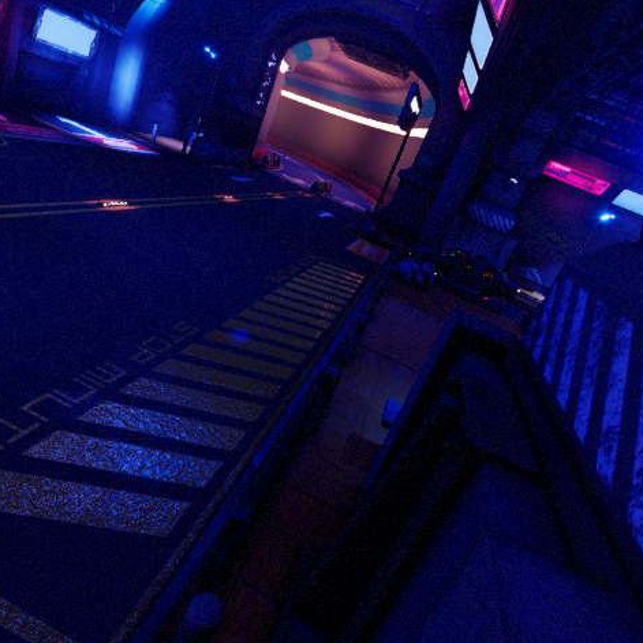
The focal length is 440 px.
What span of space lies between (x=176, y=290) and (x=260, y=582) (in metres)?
6.61

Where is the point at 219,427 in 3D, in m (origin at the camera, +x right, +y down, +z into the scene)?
(-1.40, 1.44, 6.15)

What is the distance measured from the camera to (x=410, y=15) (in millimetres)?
25341

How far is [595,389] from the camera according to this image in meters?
2.61

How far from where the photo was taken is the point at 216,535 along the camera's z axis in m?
4.47

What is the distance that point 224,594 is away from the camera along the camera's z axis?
4005 mm

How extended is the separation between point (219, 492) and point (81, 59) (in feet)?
86.7

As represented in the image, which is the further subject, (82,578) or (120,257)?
(120,257)

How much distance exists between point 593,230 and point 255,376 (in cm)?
2709

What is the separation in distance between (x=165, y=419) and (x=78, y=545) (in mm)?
1936

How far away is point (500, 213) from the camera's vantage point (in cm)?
2539

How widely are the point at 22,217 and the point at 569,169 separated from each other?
2803 cm

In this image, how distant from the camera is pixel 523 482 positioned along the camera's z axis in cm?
247

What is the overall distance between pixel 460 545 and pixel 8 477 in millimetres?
4334

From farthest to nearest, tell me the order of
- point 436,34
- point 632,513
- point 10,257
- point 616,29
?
point 436,34 > point 616,29 > point 10,257 > point 632,513

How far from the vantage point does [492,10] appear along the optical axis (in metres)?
11.9

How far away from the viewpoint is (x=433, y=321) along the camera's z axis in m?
13.8

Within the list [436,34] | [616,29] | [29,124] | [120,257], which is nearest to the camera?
[120,257]

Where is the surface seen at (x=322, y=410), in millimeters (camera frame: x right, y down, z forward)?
(24, 1220, 6197)

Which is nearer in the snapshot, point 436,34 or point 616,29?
point 616,29

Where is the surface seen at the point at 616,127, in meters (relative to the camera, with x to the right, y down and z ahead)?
(16.87, -11.13, 23.87)

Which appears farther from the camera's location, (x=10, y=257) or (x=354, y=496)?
(x=10, y=257)

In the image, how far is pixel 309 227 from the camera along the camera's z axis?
20973 mm
